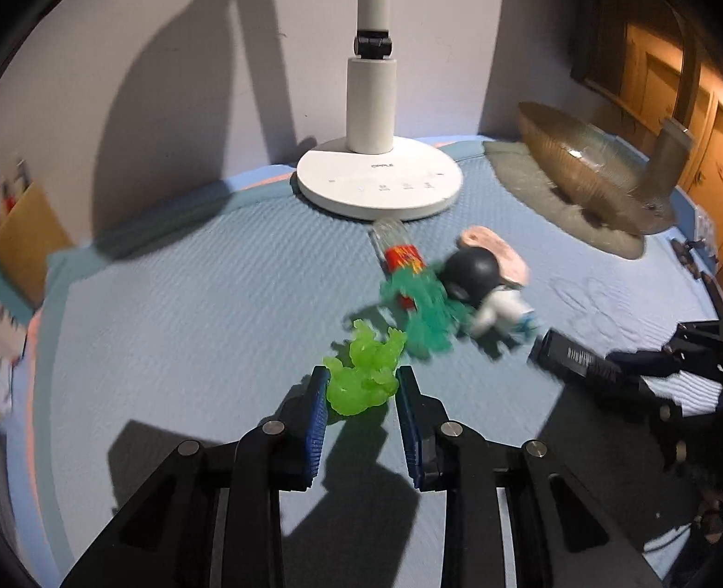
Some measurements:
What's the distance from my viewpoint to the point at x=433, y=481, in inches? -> Roughly 2.5in
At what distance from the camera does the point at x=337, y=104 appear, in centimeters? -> Roughly 27.9cm
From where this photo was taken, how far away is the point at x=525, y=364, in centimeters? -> Roughly 14.5cm
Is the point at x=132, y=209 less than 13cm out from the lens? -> Nope
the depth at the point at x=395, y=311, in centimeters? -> Roughly 15.6cm
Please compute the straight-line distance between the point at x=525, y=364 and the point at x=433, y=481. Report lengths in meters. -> Roughly 0.113m
